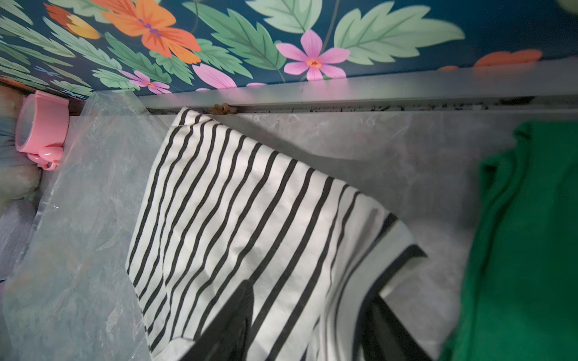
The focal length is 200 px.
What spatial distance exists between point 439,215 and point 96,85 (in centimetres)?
47.1

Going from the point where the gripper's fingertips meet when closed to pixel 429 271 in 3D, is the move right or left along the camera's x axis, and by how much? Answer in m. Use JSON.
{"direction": "right", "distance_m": 0.082}

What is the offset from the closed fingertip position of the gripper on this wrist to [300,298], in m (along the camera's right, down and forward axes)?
(0.003, 0.033, 0.053)

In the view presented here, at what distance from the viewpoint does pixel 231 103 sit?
21.8cm

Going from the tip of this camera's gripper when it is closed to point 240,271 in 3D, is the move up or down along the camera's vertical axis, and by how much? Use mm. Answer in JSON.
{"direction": "down", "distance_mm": 26}

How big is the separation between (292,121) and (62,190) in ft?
1.470

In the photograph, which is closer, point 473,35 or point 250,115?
point 473,35

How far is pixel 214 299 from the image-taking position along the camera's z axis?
18.3cm

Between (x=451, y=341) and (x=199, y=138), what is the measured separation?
0.823 feet

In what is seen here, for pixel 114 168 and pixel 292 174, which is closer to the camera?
pixel 292 174

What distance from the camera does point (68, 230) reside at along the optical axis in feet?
1.086

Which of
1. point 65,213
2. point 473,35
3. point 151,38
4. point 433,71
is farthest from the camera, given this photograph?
point 65,213

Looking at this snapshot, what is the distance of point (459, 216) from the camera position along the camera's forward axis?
12.4 centimetres

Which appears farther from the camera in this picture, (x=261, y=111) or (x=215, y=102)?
(x=215, y=102)

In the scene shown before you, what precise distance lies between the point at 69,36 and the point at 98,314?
1.011 feet

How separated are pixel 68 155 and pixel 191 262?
14.42 inches

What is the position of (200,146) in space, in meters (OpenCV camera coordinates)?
(-0.103, -0.030, 0.216)

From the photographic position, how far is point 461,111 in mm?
132

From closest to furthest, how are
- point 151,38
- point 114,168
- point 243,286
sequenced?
point 243,286 < point 151,38 < point 114,168

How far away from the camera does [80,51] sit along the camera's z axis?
0.222 metres

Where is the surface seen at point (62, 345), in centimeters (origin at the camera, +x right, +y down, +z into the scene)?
(-34.0, 22.9, 29.5)

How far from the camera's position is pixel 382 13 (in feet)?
0.377

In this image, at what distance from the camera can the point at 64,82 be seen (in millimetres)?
333

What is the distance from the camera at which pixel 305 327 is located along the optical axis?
0.143m

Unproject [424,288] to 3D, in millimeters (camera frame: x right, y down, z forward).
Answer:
(80, 65, 126)

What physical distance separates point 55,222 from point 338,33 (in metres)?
0.523

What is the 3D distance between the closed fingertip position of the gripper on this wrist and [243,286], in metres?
0.026
